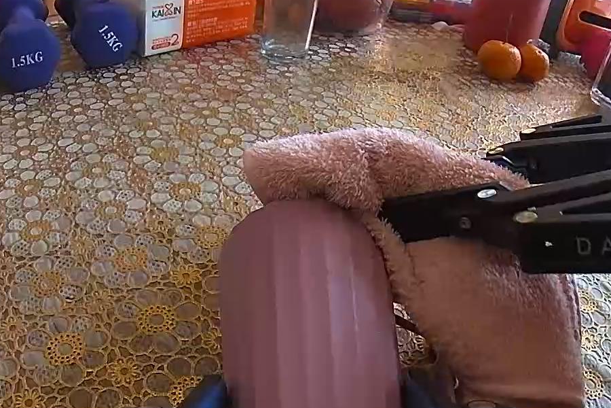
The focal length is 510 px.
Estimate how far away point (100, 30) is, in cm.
39.8
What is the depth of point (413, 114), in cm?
44.1
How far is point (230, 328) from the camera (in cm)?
15.8
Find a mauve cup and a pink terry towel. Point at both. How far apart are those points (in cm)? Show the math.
Mauve cup: at (311, 362), depth: about 13.9 cm
Pink terry towel: at (503, 326), depth: about 17.5 cm
Gap in the image plane: about 6.9 cm
Depth gap = 17.5 - 13.9 = 3.6 cm
Total distance = sqrt(gap in the image plane^2 + depth gap^2) = sqrt(6.9^2 + 3.6^2) = 7.8 cm
